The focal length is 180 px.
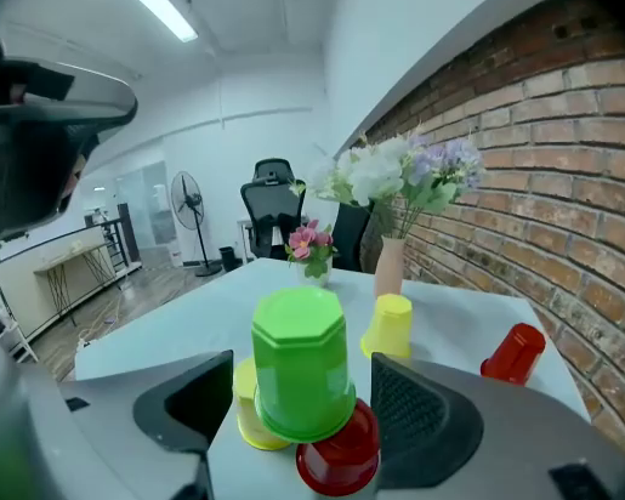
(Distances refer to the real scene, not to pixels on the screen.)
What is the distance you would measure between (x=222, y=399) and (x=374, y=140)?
1.55 metres

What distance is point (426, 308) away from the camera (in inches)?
12.64

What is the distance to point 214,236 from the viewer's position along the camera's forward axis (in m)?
2.57

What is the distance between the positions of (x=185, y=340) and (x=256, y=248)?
1385 mm

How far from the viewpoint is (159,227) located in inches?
102.51

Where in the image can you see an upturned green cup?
[304,364]

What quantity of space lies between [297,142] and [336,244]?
1.71 meters

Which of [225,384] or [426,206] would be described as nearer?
[225,384]

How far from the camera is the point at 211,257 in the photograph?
265.4cm

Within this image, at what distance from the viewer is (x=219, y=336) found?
264 millimetres

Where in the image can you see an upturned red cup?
(342,453)

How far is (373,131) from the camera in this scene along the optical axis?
1227 mm

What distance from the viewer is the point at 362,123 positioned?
3.561 feet

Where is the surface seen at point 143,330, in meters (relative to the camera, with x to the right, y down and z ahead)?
(-0.330, 0.153, 0.255)

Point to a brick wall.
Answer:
(591, 191)

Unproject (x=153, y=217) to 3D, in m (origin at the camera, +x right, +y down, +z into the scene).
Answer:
(-2.744, -0.621, 2.547)

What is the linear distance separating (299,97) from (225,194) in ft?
5.55

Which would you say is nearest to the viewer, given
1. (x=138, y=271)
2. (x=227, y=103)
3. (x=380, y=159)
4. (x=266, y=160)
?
(x=380, y=159)

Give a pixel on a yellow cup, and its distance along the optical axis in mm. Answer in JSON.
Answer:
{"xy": [251, 414], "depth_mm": 106}

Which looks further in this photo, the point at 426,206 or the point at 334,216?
the point at 334,216

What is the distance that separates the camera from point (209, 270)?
242.4 cm
